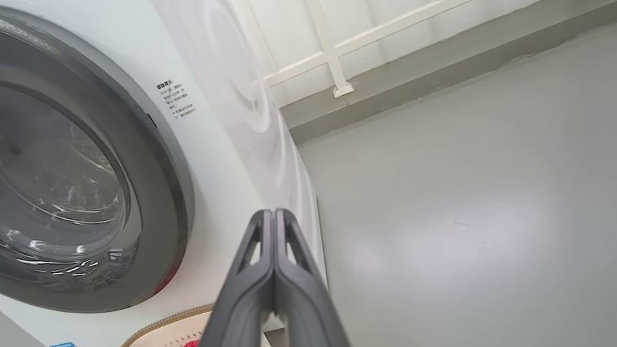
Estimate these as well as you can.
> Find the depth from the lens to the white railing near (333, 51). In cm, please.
Relative to the camera, the white railing near (333, 51) sits at a depth of 120.2 centimeters.
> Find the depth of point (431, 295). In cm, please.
Relative to the camera, point (431, 295) sits at a depth of 59.8 centimeters.
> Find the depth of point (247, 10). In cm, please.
Relative to the camera, point (247, 10) sits at a depth of 116.0 centimeters.
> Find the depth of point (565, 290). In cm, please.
Relative to the camera, point (565, 290) sits at a depth of 52.7 centimeters.
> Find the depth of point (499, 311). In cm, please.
Relative to the camera, point (499, 311) sits at a depth of 53.6 centimeters.
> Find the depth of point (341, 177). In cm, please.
Relative to the camera, point (341, 177) sits at a depth of 99.9 centimeters.
